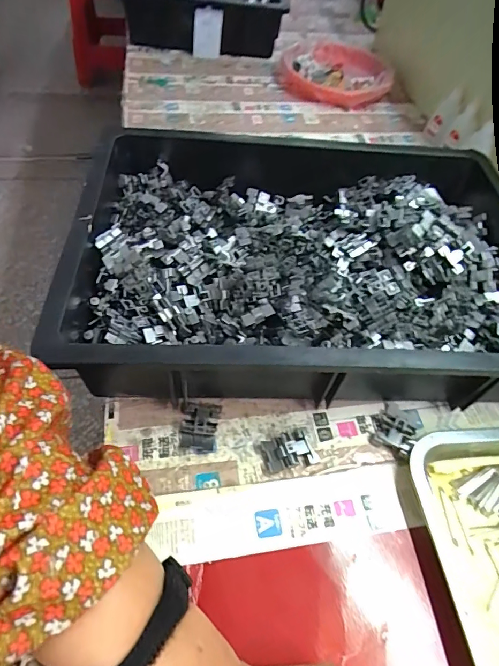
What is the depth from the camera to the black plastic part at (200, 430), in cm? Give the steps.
Edge pixels: (200, 402), (200, 454)
True size parallel to the image plane ≈ 4.5 cm
Size in pixels = 454 − 402 = 52 px
Focal length ≈ 420 px
Distance = focal length × true size ÷ size in pixels = 420 × 4.5 ÷ 52 = 36.3 cm
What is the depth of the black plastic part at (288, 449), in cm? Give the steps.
Edge pixels: (264, 469), (316, 453)
True size parallel to the image plane ≈ 4.7 cm
Size in pixels = √((316 − 264)² + (469 − 453)²) = 54 px
Distance = focal length × true size ÷ size in pixels = 420 × 4.7 ÷ 54 = 36.6 cm
